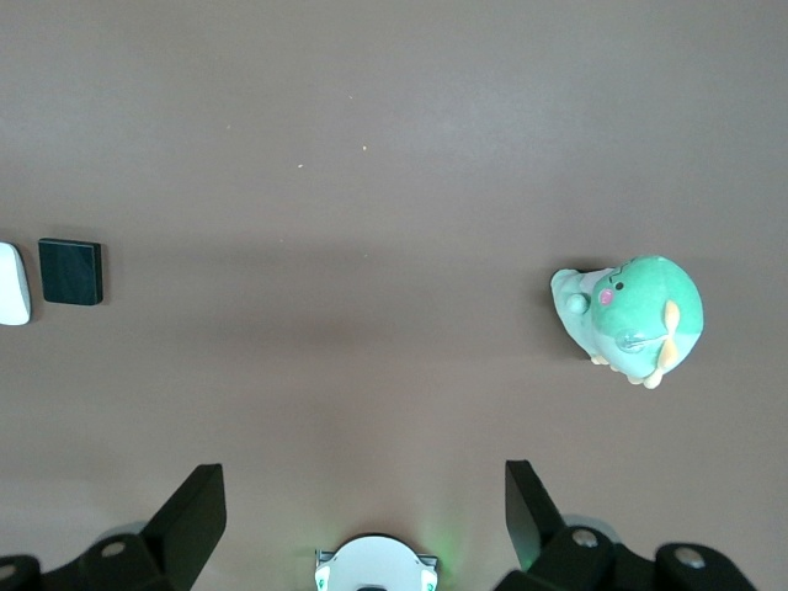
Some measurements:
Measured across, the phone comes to 8.0 cm.
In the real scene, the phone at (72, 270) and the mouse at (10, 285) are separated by 8.9 cm, point to point.
